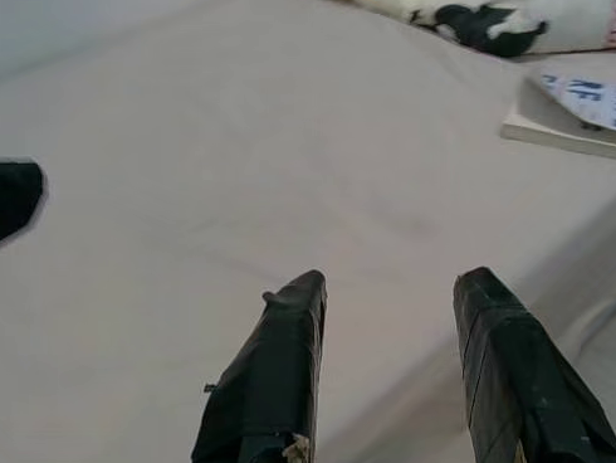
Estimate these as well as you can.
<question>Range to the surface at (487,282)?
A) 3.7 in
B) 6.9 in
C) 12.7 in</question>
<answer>A</answer>
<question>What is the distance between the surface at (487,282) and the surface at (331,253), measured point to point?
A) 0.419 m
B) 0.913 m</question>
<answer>A</answer>
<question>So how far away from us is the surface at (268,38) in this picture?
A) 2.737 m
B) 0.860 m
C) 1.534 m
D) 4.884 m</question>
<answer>B</answer>
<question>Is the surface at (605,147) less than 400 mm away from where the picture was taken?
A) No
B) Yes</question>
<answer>A</answer>
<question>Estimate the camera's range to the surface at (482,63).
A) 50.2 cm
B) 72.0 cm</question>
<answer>B</answer>
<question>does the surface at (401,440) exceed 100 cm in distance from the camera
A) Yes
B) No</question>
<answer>B</answer>
